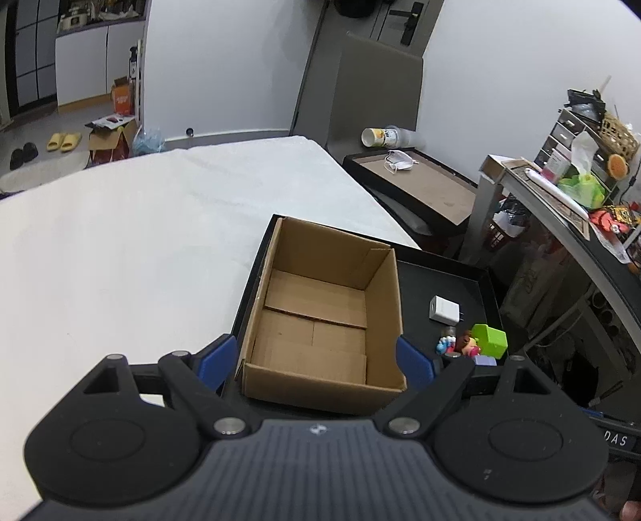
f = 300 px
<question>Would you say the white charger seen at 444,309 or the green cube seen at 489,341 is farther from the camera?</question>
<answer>the white charger</answer>
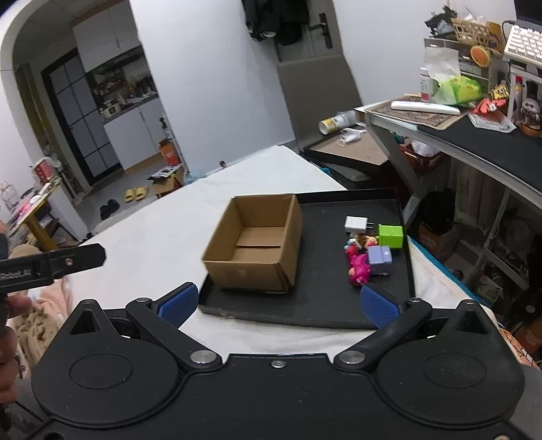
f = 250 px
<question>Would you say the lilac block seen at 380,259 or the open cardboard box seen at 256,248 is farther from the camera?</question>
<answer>the open cardboard box</answer>
